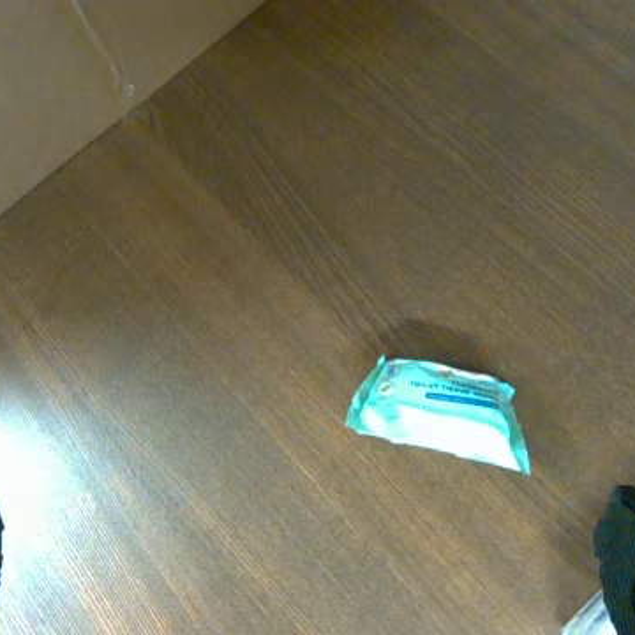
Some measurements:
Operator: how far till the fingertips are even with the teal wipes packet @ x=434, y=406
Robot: Looks like 25.2cm.
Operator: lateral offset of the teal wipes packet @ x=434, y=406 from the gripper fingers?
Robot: Roughly 7.7cm right for the teal wipes packet @ x=434, y=406.
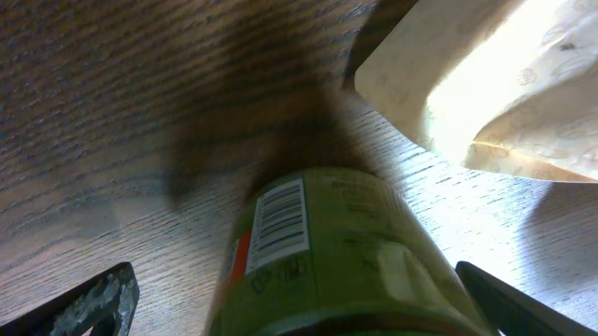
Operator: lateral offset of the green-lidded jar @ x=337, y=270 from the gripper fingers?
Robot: Roughly 0.8cm right for the green-lidded jar @ x=337, y=270.
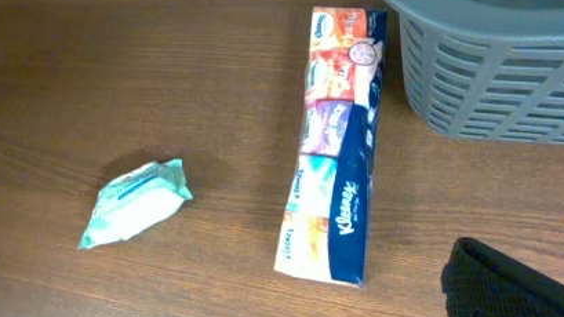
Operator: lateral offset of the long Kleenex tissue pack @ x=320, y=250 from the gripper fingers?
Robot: Roughly 7.8cm right for the long Kleenex tissue pack @ x=320, y=250.
